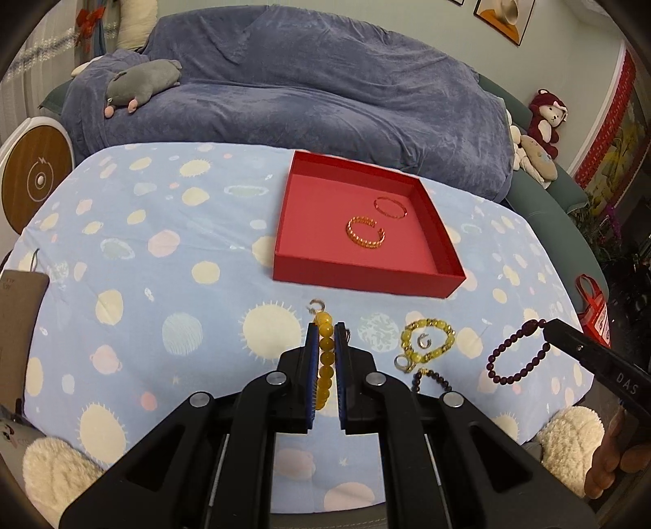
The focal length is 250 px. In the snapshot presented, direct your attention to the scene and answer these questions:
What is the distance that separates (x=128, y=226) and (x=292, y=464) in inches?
14.27

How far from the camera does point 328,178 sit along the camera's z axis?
440 millimetres

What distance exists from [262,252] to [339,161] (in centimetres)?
22.3

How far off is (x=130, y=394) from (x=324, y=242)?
0.300 meters

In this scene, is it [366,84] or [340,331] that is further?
[366,84]

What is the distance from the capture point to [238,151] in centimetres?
45.8

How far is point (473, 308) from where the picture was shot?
12.86 inches

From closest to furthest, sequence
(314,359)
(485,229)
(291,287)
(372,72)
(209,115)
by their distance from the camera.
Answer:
(314,359) → (291,287) → (485,229) → (209,115) → (372,72)

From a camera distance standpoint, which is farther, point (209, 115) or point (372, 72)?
point (372, 72)

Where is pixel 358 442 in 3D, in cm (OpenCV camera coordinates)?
(3.1, 16.7, 19.1)

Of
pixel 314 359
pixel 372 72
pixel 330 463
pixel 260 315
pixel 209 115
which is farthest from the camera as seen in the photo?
pixel 372 72

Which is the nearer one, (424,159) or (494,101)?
(424,159)

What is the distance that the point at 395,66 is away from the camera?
1003 mm

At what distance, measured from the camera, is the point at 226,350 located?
0.725 ft

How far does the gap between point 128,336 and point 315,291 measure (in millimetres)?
221

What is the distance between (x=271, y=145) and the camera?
0.832 m

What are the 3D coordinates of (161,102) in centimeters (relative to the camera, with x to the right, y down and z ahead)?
(-66.7, -65.8, 69.6)

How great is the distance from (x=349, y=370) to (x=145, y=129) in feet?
3.540

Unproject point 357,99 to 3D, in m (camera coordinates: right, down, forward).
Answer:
(0.157, -0.821, 1.052)

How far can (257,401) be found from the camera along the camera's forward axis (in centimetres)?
6.5

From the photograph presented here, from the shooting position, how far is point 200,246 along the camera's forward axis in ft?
0.954

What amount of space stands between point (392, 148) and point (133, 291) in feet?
3.157

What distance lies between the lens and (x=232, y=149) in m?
0.460
